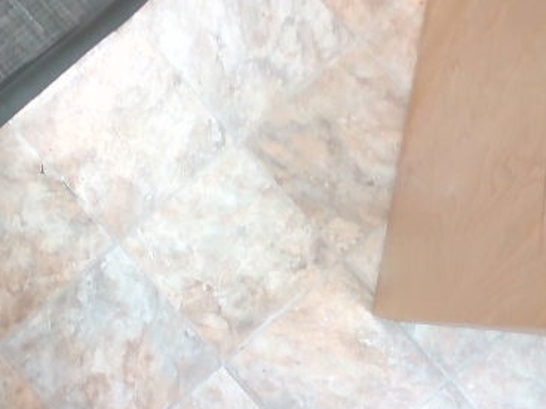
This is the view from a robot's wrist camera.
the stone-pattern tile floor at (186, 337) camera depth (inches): 43.5
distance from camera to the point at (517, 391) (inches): 44.4
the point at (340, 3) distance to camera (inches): 45.5
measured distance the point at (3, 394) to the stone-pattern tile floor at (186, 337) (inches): 9.3
